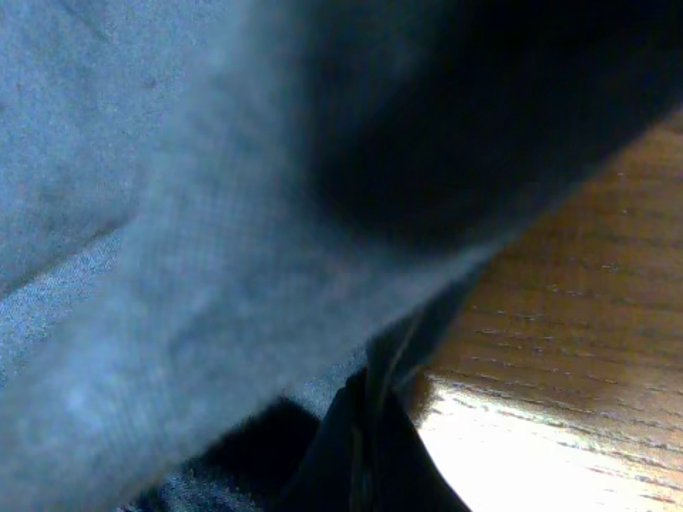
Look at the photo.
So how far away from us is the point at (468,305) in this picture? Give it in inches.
3.9 in
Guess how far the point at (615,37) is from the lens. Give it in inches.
3.1 in
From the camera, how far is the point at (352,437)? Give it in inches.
2.9 in
